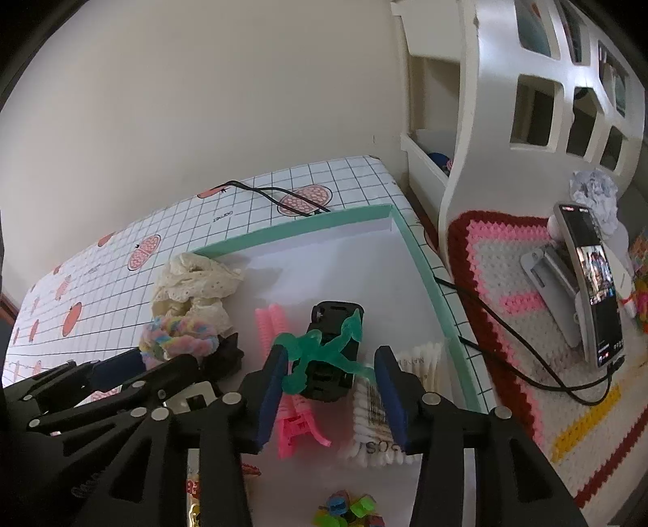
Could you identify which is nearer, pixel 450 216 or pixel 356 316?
pixel 356 316

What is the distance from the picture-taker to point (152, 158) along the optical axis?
0.300 meters

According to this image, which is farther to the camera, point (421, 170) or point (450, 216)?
point (421, 170)

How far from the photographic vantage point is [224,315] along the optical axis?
0.158m

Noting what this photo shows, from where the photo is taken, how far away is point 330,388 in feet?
0.360

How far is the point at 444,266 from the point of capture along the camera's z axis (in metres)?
0.188

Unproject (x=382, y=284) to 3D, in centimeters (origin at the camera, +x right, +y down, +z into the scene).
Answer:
(4.0, 0.1, 17.6)

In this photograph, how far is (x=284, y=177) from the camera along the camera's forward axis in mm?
305

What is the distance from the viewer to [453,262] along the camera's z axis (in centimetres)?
18.7

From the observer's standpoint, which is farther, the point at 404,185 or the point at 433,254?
the point at 404,185

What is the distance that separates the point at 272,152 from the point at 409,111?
21.9 centimetres

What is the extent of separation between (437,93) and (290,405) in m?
0.423

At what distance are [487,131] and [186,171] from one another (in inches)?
16.08

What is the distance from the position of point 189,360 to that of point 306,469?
88mm

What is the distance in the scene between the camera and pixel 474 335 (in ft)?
0.492

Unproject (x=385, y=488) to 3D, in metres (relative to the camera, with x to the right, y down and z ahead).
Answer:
(0.032, 0.111, 0.099)

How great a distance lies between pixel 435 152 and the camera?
34.3 centimetres
